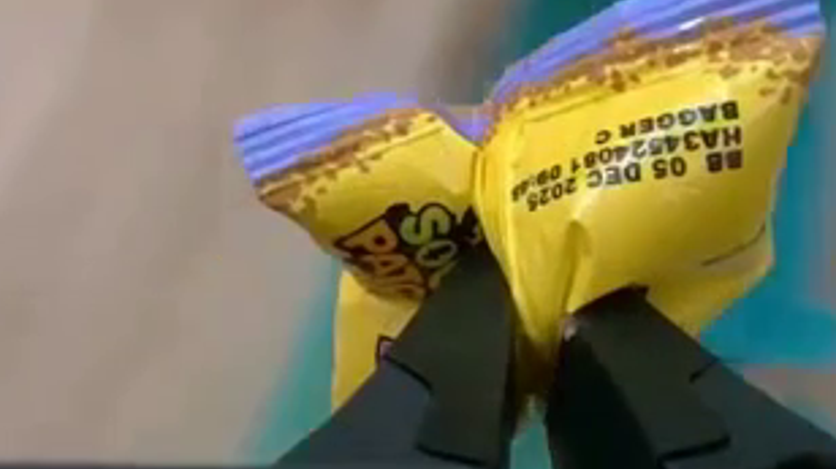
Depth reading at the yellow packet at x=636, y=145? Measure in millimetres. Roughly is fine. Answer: 94 millimeters
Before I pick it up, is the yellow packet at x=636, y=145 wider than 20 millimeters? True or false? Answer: true
